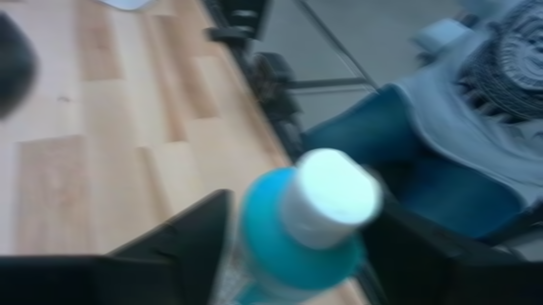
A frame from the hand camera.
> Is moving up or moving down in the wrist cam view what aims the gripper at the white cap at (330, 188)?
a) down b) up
b
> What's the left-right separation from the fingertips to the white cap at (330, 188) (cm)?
right 0.7 cm
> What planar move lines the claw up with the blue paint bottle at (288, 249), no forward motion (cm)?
left 0.5 cm and down 0.6 cm
